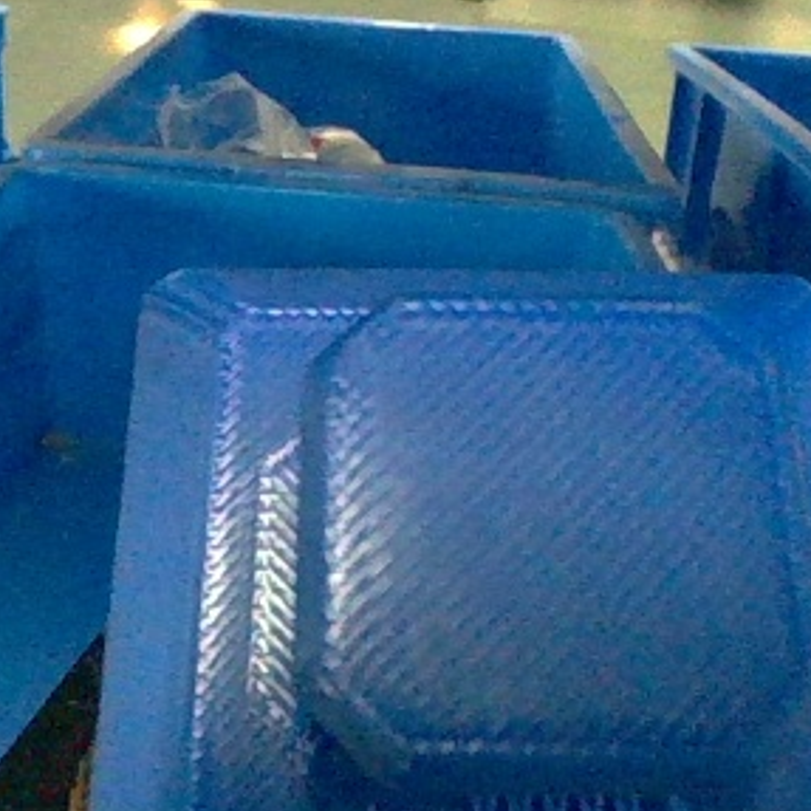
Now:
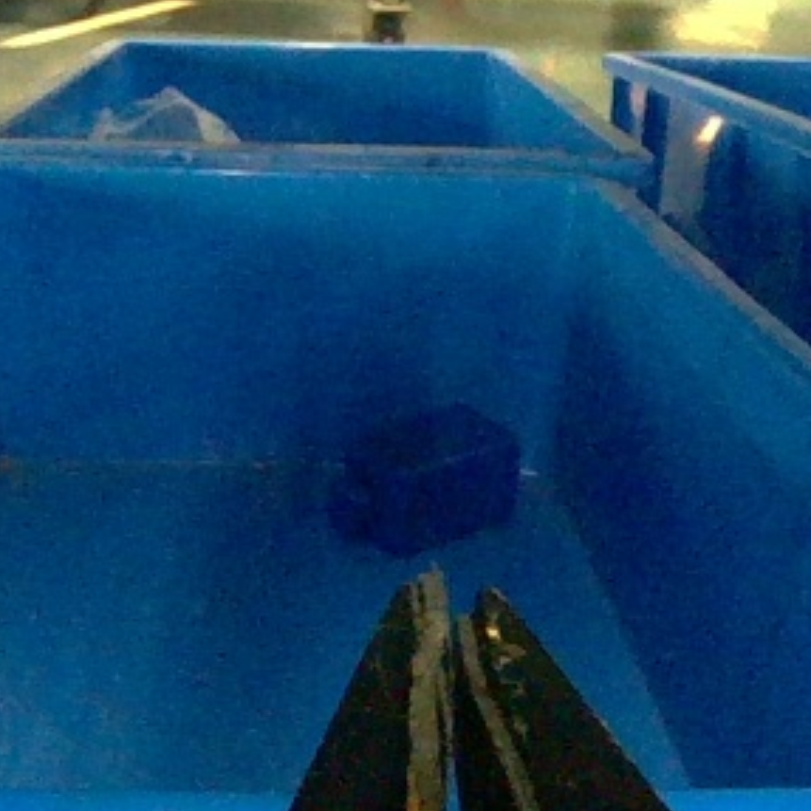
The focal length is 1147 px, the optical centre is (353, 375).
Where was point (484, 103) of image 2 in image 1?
[541, 94]
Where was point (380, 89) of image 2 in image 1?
[441, 72]
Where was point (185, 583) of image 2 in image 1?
hidden
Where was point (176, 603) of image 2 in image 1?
hidden
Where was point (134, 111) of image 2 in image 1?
[201, 91]
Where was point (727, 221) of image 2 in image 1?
[767, 235]
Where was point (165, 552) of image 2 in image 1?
hidden
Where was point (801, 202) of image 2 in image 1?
out of view
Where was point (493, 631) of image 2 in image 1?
on the gripper
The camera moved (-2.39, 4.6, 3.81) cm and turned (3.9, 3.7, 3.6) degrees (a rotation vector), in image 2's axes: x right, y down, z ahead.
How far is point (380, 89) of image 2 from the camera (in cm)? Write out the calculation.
Match in image 1: (441, 72)
Lens distortion: small
Without the rotation = (441, 72) rotated by (-3.9, -3.7, -3.6) degrees = (350, 152)
Shift in y = 152 − 89 = 63 px
Pixels from centre = 152 − 375 = -223 px
Depth = (focal length × move down − pixels from centre × move ahead) ÷ shift = (1147 × 4.6 − (-223) × 3.81) ÷ 63 = (5276.2 − (-849.63)) ÷ 63 = 6125.83 ÷ 63 = 97.2 cm
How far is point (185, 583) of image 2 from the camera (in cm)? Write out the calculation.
Match in image 1: hidden, so can't triangulate
Depth by eye ≈ 49.5 cm
